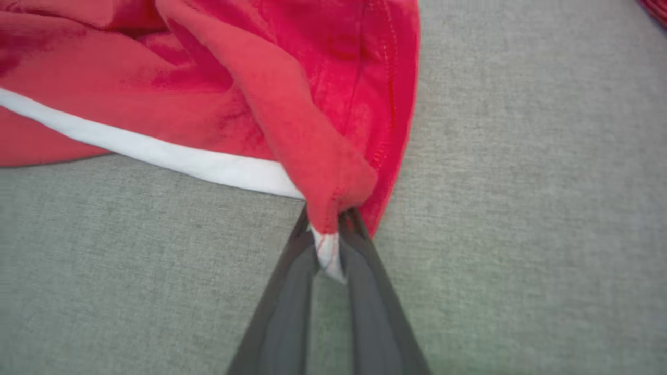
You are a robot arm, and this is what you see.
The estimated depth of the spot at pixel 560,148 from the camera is 4.0 inches.
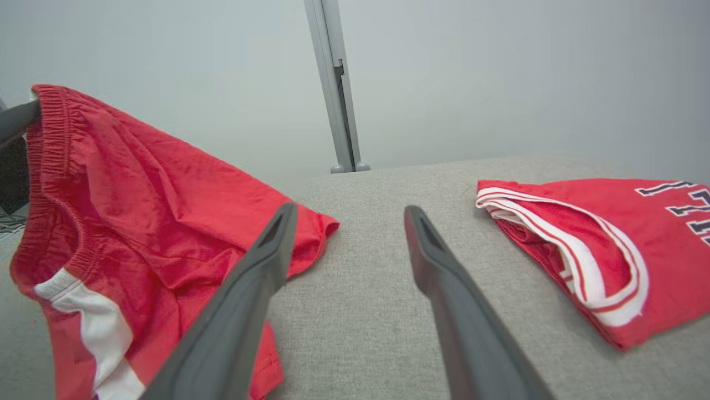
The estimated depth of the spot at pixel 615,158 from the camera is 25.0 inches.
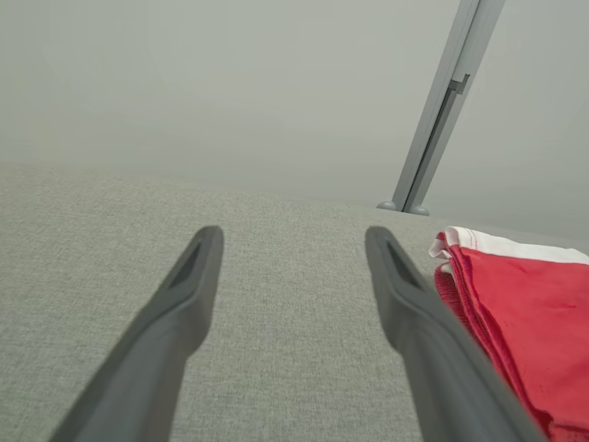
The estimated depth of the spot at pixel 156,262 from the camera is 11.3 inches.
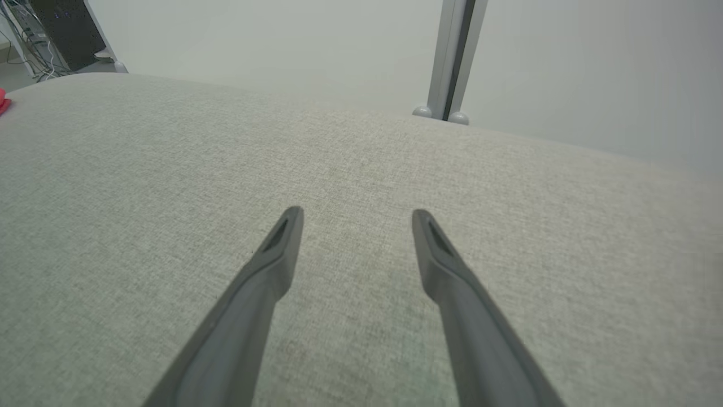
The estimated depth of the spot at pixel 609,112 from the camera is 16.8 inches.
